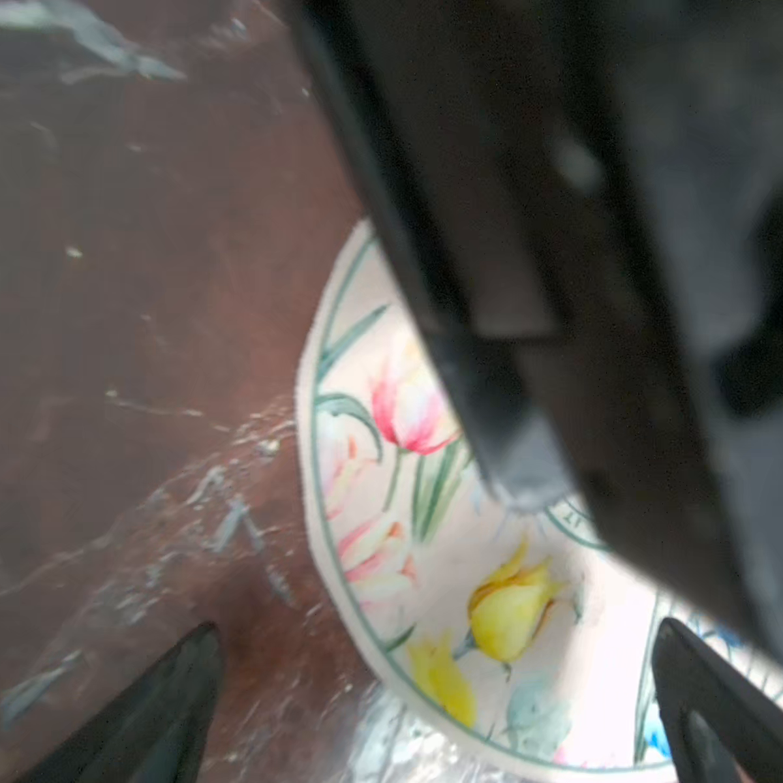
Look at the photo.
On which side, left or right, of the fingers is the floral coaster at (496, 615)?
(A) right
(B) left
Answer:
A
